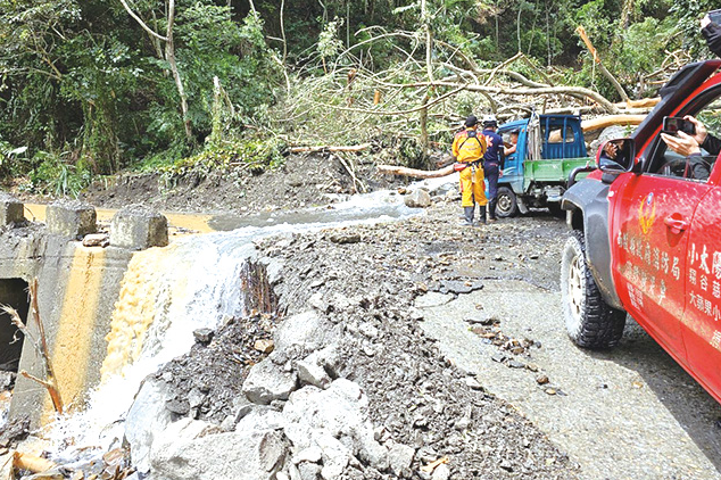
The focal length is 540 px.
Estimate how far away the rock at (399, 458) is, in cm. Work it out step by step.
Edges: (401, 443), (401, 476)
Physical size ≈ 17.5 cm
Apparent size = 476 - 443 = 33 px
Depth = focal length × physical size / apparent size = 540 × 17.5 / 33 = 286.4 cm
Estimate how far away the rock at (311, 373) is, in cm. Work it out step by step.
Edges: (302, 359), (322, 389)
Physical size ≈ 26.0 cm
Apparent size = √((322 - 302)² + (389 - 359)²) = 36 px
Depth = focal length × physical size / apparent size = 540 × 26.0 / 36 = 390.0 cm
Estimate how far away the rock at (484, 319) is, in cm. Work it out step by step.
Edges: (463, 320), (500, 320)
Physical size ≈ 33.7 cm
Apparent size = 500 - 463 = 37 px
Depth = focal length × physical size / apparent size = 540 × 33.7 / 37 = 491.8 cm
